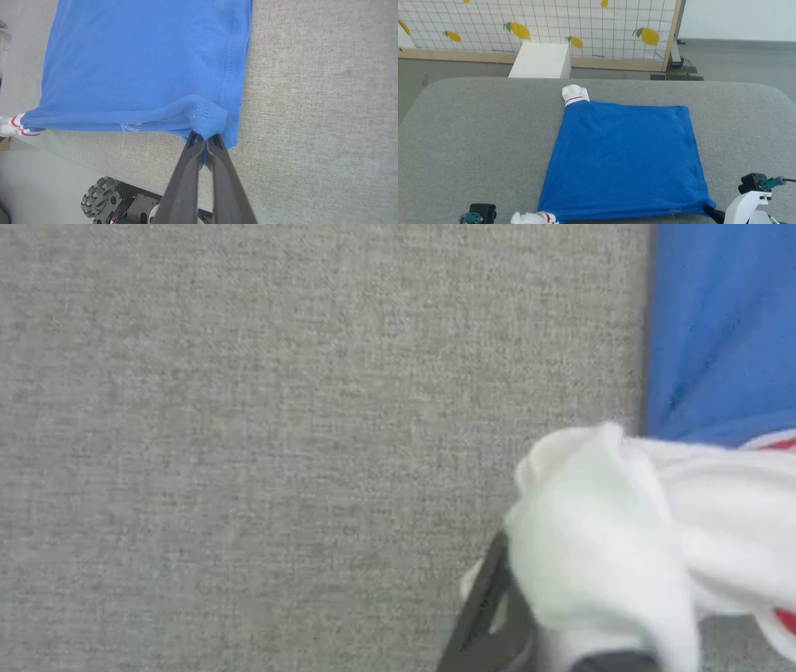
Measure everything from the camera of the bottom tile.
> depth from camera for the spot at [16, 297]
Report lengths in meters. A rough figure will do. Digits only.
0.16
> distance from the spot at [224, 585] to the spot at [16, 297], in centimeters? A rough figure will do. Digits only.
8
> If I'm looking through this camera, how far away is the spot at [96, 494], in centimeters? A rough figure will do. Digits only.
15
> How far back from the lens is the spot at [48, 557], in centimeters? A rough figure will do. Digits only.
15
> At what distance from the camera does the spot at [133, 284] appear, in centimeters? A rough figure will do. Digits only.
16
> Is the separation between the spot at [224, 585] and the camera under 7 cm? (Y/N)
N.
